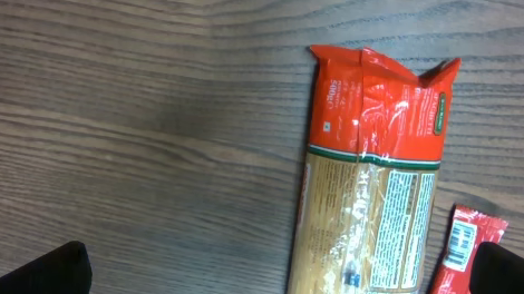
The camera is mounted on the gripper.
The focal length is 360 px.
Prompt: What distance along the pointing axis separates the jaws from the red stick sachet at (478, 228) in cm? A rough figure will do.
Response: 12 centimeters

Prompt: Looking down from my wrist, is the red stick sachet at (478, 228) off to my left? Return a boolean.
Response: False

